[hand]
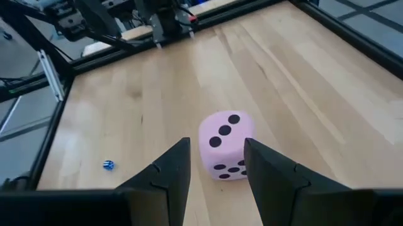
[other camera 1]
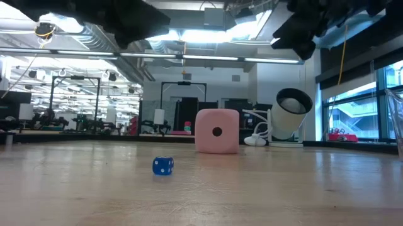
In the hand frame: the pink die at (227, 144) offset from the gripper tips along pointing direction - 14.1 centimeters
